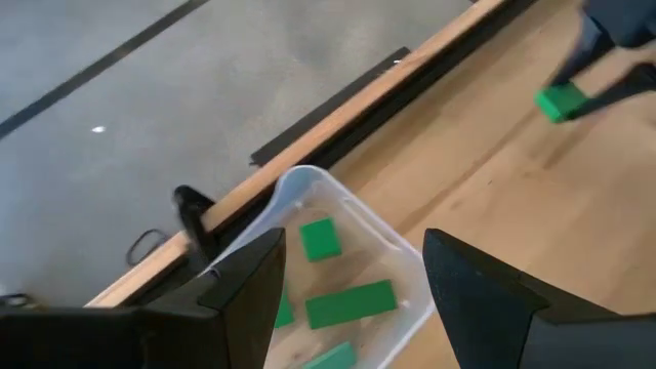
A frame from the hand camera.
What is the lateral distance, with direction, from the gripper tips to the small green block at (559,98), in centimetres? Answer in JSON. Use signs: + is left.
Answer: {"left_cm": -20.2}
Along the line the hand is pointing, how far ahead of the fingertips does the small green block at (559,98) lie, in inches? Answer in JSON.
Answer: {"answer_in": 8.6}
